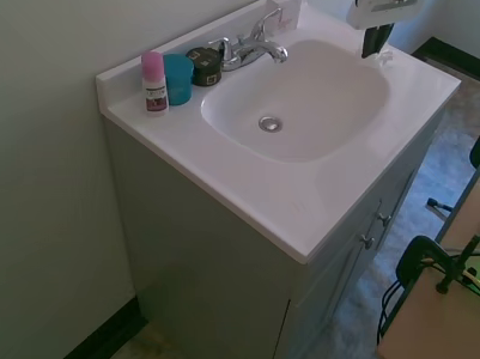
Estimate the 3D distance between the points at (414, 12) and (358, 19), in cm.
17.4
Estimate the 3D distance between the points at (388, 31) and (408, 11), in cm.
6.0
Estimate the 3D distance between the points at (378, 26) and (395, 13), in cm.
4.4
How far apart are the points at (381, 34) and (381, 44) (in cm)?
2.5
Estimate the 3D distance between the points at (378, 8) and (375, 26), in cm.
4.9
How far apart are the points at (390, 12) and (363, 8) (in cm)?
9.0
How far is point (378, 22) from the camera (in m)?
0.983
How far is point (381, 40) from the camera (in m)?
1.051
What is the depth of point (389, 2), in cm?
96.7
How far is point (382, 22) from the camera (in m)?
0.991
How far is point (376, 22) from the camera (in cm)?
97.9
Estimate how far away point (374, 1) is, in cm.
93.1
